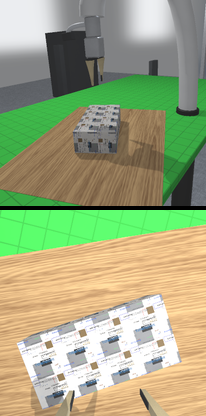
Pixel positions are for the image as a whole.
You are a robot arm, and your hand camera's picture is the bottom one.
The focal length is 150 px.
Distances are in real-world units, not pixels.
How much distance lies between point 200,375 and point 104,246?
34.4 centimetres

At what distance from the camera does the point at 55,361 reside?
245mm

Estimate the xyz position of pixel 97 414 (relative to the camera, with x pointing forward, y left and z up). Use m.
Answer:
(0.330, 0.012, -0.222)

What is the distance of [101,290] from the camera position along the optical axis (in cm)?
31.1

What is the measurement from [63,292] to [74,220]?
0.475 feet

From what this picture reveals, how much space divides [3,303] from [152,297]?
11.25 inches

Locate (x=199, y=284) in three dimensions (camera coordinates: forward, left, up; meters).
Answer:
(0.326, -0.200, 0.059)

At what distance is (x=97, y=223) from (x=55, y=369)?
0.286 m

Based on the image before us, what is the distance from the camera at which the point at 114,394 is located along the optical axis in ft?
1.080

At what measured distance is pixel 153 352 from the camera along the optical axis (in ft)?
0.845

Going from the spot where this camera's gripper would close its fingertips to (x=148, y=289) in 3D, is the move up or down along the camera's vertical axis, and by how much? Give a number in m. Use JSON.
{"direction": "up", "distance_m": 0.121}

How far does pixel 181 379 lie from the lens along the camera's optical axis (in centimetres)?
33.9

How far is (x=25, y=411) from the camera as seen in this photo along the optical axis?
12.46 inches

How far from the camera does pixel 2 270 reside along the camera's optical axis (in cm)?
29.2

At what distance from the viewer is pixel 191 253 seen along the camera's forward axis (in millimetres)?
320

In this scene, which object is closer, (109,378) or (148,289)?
(109,378)

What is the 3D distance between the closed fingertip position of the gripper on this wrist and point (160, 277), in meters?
0.258

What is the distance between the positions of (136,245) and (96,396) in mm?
329

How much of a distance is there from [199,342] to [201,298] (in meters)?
0.094

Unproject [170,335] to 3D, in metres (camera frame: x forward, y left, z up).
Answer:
(0.258, -0.112, -0.038)

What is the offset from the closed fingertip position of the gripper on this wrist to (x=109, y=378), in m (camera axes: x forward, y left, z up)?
(0.116, -0.007, -0.038)

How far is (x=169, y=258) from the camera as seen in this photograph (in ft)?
1.040

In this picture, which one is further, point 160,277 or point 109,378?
point 160,277
